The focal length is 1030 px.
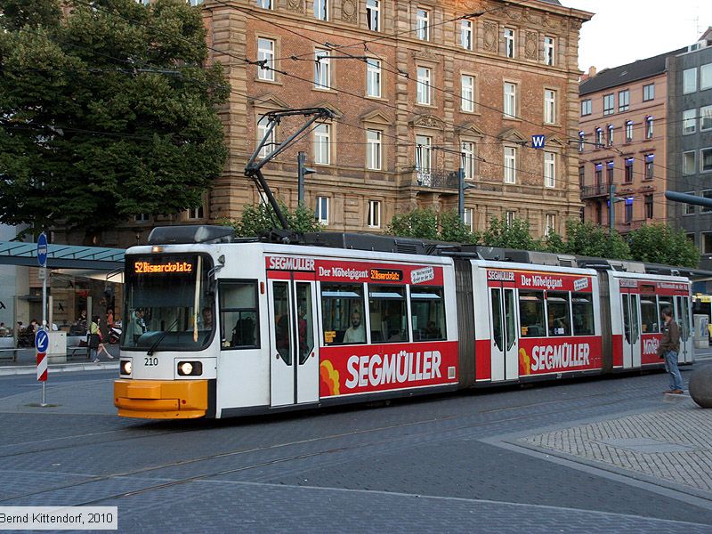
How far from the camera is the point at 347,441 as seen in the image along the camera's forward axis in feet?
44.7

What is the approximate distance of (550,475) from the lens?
11.0 metres

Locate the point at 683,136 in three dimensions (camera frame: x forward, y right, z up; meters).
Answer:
(76.42, 24.37, 9.71)

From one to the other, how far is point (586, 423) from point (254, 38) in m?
34.8

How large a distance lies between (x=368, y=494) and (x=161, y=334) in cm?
565

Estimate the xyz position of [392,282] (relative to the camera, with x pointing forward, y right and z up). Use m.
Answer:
(18.16, 0.65, -0.27)

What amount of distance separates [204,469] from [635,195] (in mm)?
70818

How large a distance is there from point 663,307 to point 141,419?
54.2 ft

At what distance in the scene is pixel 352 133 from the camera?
51.0 metres

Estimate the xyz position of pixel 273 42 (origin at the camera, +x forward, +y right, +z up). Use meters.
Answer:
(47.76, -3.81, 10.39)

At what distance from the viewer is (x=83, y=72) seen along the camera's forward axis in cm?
4118

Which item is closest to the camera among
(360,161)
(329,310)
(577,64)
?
(329,310)

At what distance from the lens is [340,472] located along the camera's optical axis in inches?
436

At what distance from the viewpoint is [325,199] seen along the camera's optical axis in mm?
49969

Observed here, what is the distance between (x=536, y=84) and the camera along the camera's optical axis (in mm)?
59337

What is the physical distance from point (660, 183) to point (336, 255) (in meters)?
65.2

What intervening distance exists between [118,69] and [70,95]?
2.28 metres

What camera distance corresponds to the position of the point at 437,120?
178ft

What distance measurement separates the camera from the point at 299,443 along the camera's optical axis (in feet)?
44.0

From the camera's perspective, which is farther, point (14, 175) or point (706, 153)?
point (706, 153)

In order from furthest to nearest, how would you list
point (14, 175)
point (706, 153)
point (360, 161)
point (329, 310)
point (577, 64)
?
point (706, 153) → point (577, 64) → point (360, 161) → point (14, 175) → point (329, 310)

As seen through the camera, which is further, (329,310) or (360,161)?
(360,161)

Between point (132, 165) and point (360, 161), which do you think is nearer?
point (132, 165)
